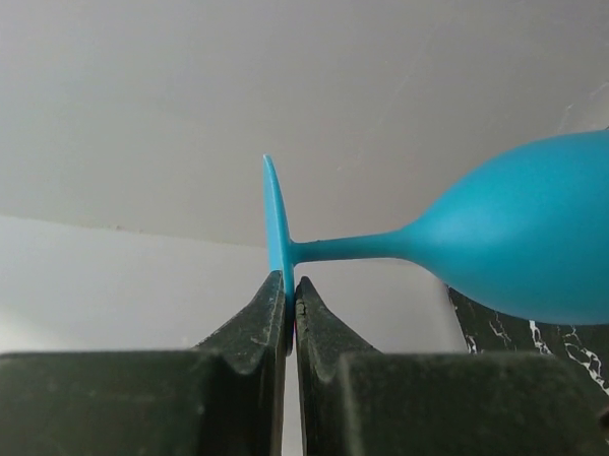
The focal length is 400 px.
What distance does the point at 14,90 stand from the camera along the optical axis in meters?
0.39

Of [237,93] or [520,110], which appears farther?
[520,110]

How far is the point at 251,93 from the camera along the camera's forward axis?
0.42 m

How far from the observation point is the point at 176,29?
363 mm

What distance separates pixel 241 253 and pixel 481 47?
39.9 cm

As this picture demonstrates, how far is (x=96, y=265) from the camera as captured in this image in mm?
509

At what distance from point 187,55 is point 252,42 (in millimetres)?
64

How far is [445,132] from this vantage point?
46.9 centimetres

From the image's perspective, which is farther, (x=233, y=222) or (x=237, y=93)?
(x=233, y=222)

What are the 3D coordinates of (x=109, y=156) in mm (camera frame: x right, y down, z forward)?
(-229, -84, 463)

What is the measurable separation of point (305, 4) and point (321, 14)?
0.02m

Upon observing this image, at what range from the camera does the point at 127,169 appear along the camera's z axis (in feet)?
1.57

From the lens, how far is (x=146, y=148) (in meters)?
0.46

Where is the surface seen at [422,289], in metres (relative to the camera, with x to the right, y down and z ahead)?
(0.199, 0.105, 0.675)

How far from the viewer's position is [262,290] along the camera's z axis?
0.12 meters

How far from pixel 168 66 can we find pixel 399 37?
22.4 centimetres

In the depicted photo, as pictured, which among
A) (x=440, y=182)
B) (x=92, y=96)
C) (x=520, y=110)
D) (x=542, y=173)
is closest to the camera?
(x=542, y=173)

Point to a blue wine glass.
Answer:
[549,241]
